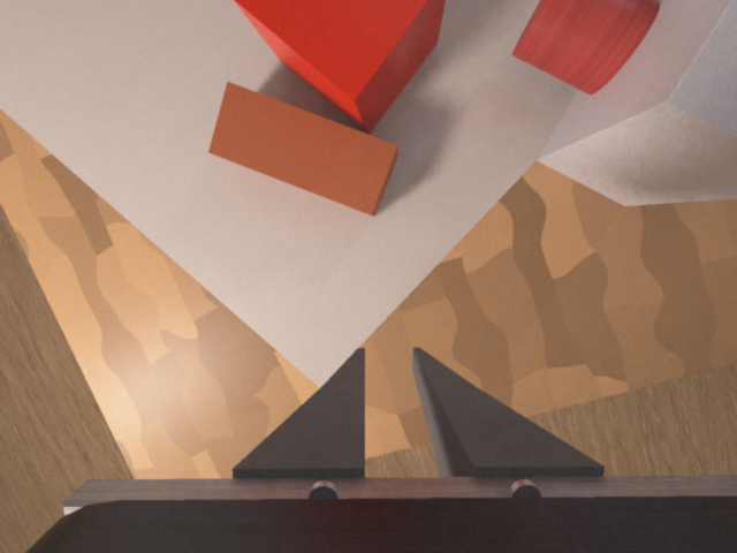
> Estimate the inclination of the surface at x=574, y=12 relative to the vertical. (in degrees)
72 degrees
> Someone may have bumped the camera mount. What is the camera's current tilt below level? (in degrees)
79 degrees
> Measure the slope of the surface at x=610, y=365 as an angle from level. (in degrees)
0 degrees
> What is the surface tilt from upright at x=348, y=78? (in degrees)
90 degrees
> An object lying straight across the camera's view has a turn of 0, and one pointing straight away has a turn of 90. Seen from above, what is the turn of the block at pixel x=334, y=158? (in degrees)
21 degrees
